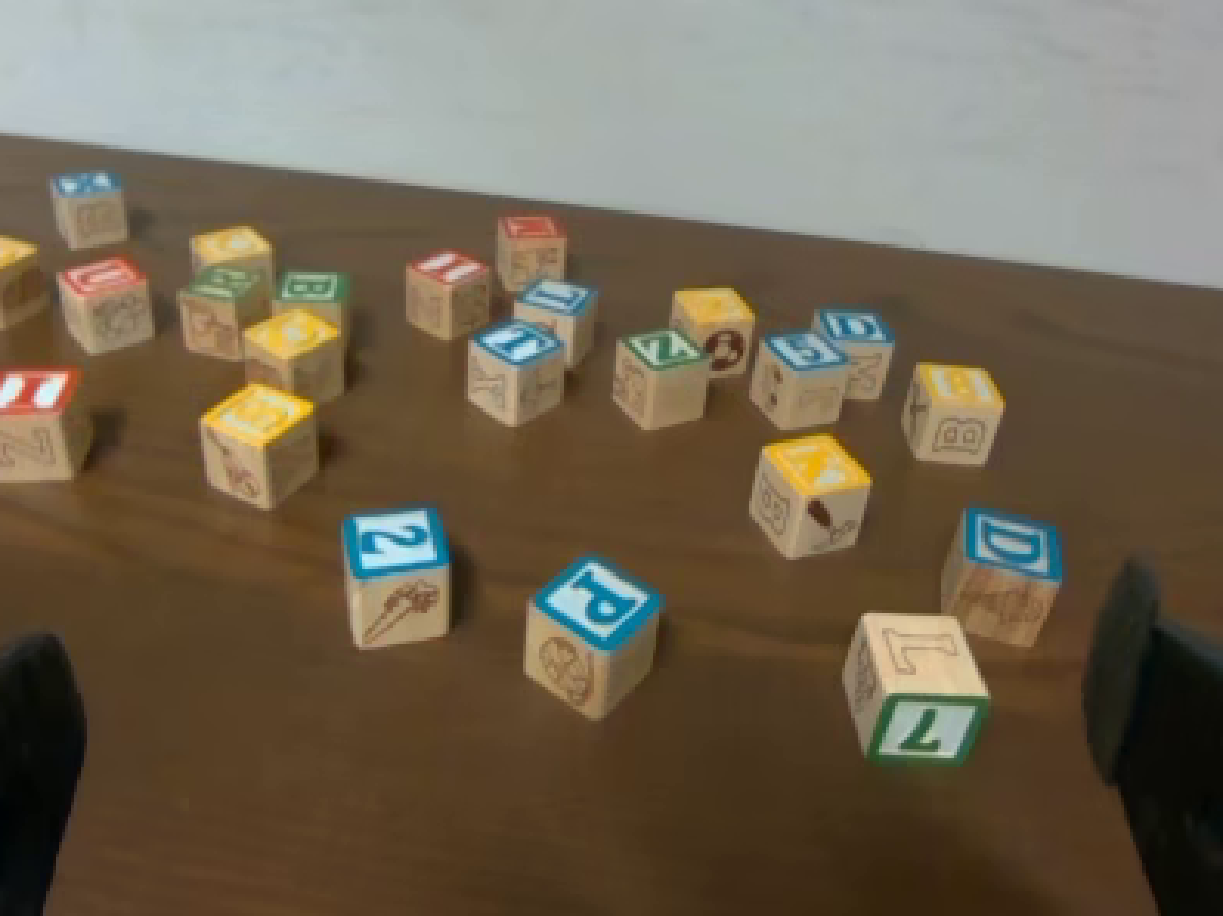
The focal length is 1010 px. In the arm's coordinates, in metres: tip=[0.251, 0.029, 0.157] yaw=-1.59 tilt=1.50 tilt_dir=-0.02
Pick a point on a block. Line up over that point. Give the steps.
Block: pixel (596, 611)
Where the gripper would land: below the picture
Error right in the picture ≈ 0.011 m
Error up in the picture ≈ 0.154 m
Picture right, in the arm's axes = (cos(yaw), sin(yaw)) = (cos(-1.59), sin(-1.59)) = (-0.019, -1.000)
Picture up, in the arm's axes = (-sin(yaw), cos(yaw)) = (1.000, -0.019)
Move = error right * picture right + error up * picture up = 0.011 * (-0.019, -1.000) + 0.154 * (1.000, -0.019) = (0.154, -0.014) m
New position = tip + move = (0.251, 0.029) + (0.154, -0.014) = (0.405, 0.015) m
Distance to move = sqrt(0.154^2 + (-0.014)^2) = 0.155 m
Lined up before moving (within 0.02 m)? 0.155 >= 0.02, so no
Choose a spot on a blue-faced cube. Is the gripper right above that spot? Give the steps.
Blue-faced cube: pixel (803, 369)
Where the gripper would land: below the picture
Error right in the picture ≈ 0.100 m
Error up in the picture ≈ 0.301 m
Picture right, in the arm's axes = (cos(yaw), sin(yaw)) = (cos(-1.59), sin(-1.59)) = (-0.019, -1.000)
Picture up, in the arm's axes = (-sin(yaw), cos(yaw)) = (1.000, -0.019)
Move = error right * picture right + error up * picture up = 0.100 * (-0.019, -1.000) + 0.301 * (1.000, -0.019) = (0.299, -0.106) m
New position = tip + move = (0.251, 0.029) + (0.299, -0.106) = (0.550, -0.077) m
Distance to move = sqrt(0.299^2 + (-0.106)^2) = 0.317 m
Lined up (within 0.02 m)? 0.317 >= 0.02, so no
